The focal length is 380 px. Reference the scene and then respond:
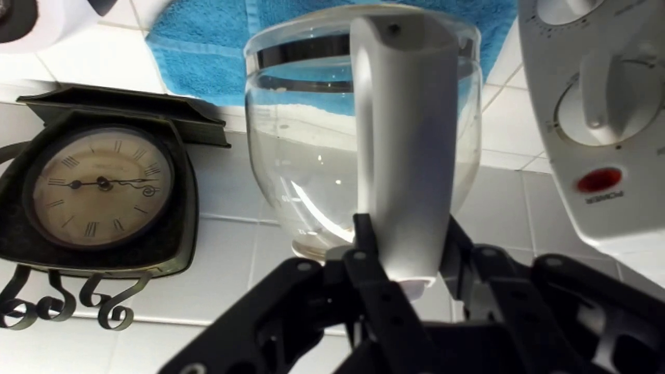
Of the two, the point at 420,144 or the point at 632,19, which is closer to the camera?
the point at 420,144

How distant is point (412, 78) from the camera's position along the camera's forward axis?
4.84 inches

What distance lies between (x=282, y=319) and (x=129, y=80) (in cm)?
38.8

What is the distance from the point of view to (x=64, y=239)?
0.352 m

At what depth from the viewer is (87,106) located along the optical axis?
0.401 metres

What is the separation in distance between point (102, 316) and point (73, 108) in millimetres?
217

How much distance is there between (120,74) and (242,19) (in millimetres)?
168

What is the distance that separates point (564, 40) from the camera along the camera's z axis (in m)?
0.193

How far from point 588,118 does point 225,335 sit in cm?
15.8

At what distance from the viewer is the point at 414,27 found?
0.421 ft

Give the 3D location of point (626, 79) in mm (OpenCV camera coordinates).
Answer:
(122, -46, 160)

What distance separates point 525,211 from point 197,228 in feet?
1.292

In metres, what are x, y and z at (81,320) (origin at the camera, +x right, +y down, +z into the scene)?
(-0.243, 0.126, 0.366)

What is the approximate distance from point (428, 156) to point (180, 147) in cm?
34.5

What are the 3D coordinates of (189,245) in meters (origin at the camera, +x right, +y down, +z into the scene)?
(-0.147, 0.056, 0.386)

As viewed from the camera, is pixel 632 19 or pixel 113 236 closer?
pixel 632 19

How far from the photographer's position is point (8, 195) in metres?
0.358

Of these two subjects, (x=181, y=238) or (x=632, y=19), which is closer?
(x=632, y=19)

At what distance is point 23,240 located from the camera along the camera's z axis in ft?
1.131

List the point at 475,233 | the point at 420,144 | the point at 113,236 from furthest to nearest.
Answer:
the point at 475,233 → the point at 113,236 → the point at 420,144

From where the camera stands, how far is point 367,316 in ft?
0.301

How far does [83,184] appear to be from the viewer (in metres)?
0.377

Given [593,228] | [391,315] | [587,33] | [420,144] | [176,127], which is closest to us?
[391,315]
